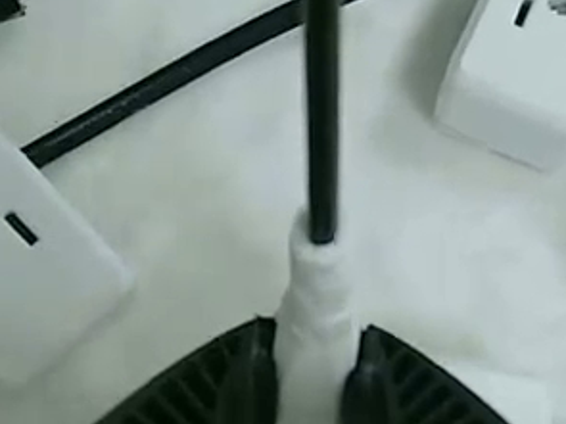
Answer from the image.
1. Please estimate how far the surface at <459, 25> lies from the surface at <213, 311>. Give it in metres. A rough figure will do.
Roughly 0.08 metres.
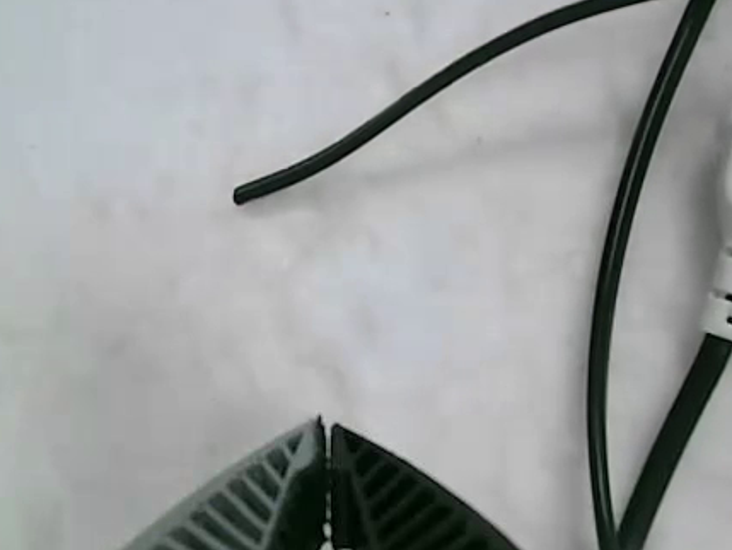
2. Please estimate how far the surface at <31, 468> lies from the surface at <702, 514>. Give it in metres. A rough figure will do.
Roughly 0.16 metres.
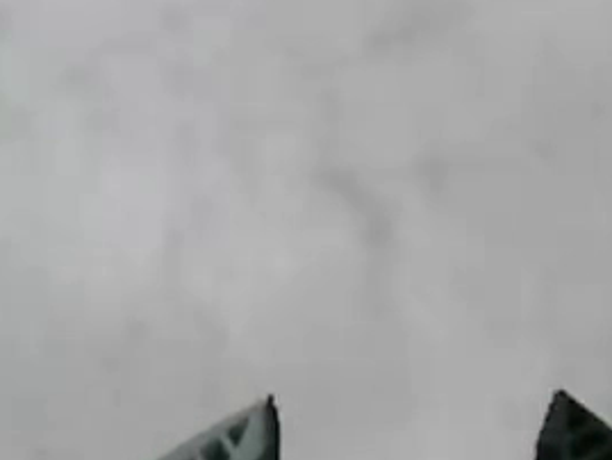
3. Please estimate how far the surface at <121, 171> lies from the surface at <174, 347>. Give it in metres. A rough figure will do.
Roughly 0.03 metres.
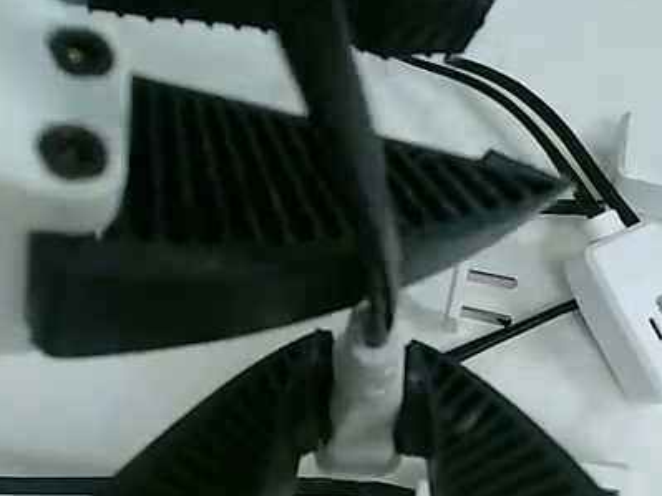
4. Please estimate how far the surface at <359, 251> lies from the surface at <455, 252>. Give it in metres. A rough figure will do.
Roughly 0.02 metres.
